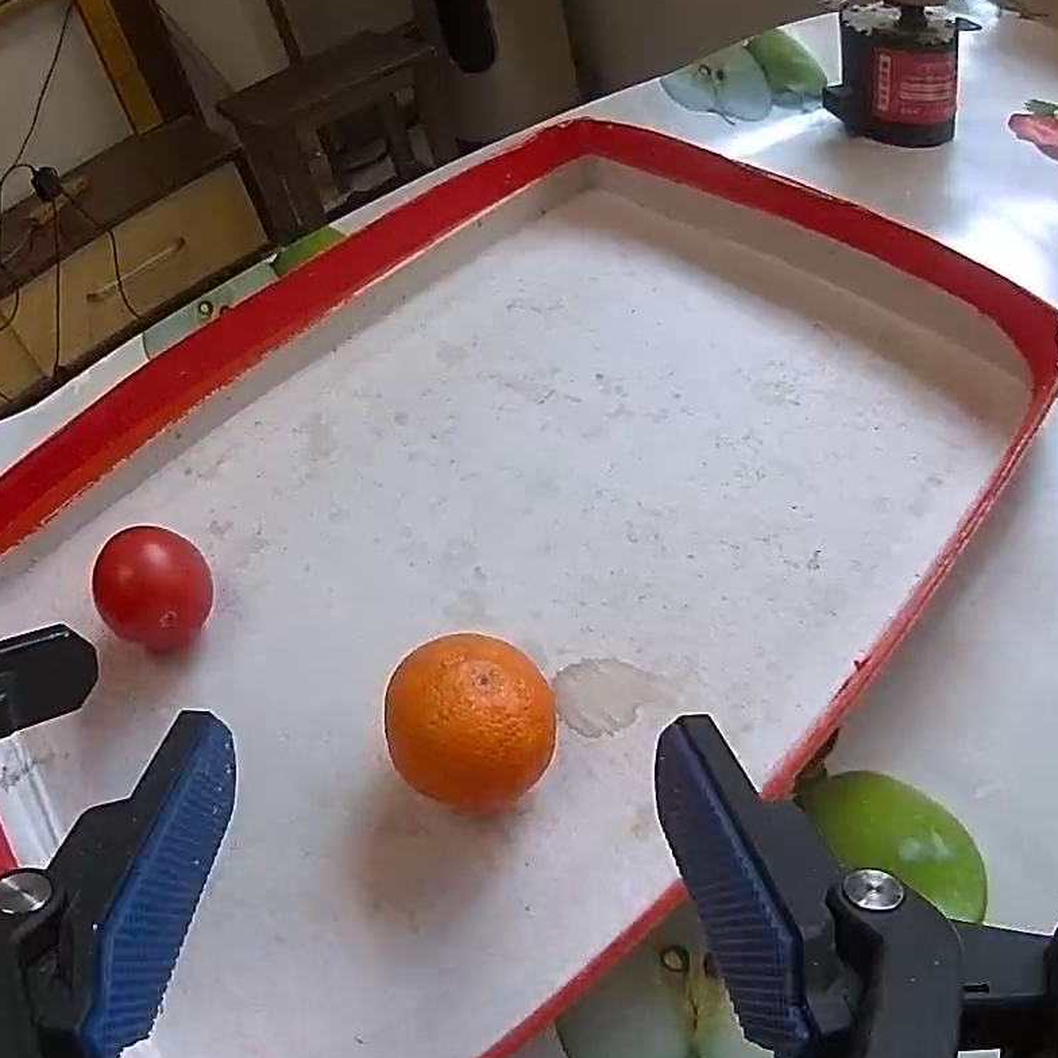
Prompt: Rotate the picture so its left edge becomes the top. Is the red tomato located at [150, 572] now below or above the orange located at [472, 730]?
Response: above

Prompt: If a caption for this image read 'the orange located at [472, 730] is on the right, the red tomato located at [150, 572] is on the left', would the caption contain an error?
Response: no

